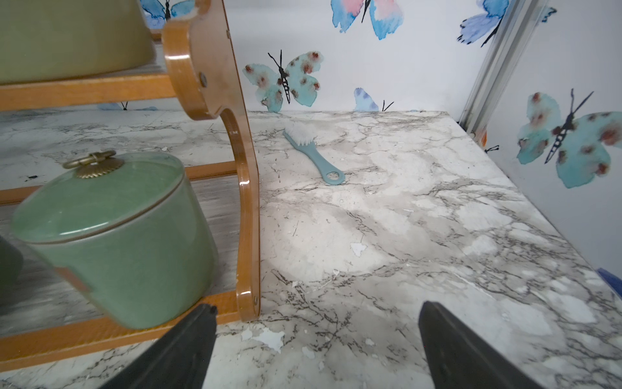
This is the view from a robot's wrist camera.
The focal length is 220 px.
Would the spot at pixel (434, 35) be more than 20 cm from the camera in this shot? yes
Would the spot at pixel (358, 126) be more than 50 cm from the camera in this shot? no
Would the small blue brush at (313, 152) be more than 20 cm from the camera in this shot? yes
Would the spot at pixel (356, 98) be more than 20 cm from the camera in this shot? yes
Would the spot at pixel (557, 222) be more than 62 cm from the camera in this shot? no
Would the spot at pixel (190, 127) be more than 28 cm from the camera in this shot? yes
